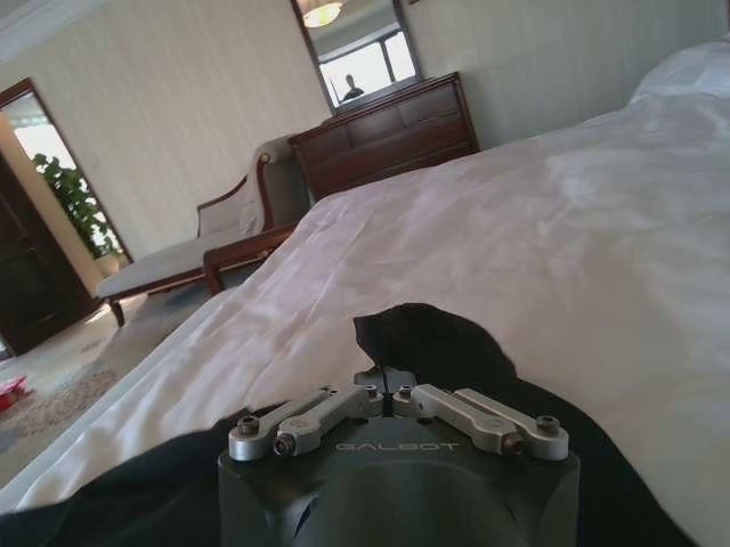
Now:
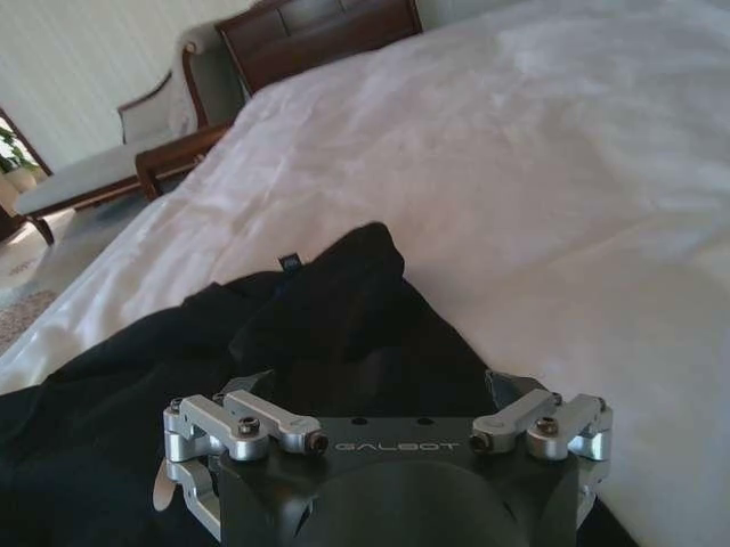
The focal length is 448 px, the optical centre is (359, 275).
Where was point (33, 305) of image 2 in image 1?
[95, 385]
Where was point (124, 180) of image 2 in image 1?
[194, 271]
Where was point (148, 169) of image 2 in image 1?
[214, 265]
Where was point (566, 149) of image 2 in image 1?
[611, 287]
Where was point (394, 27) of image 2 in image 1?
[451, 142]
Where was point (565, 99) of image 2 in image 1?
[611, 232]
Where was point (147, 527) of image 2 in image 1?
out of view
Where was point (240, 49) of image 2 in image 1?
[308, 159]
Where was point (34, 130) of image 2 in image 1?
[124, 222]
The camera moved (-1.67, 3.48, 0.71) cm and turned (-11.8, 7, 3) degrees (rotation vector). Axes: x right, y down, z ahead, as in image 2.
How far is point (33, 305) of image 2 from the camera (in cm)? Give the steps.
Match in image 1: (95, 385)
Lens distortion: small
With the camera's turn undone = (95, 385) rotated by (11.8, -7, -3) degrees = (30, 311)
Disparity in y = 311 - 305 = 6 px, too small to triangulate
Depth ~ 242.2 cm
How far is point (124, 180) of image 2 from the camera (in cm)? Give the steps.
Match in image 1: (194, 271)
Lens distortion: small
With the camera's turn undone = (194, 271) rotated by (11.8, -7, -3) degrees = (121, 185)
Disparity in y = 185 - 180 = 5 px, too small to triangulate
Depth ~ 297.0 cm
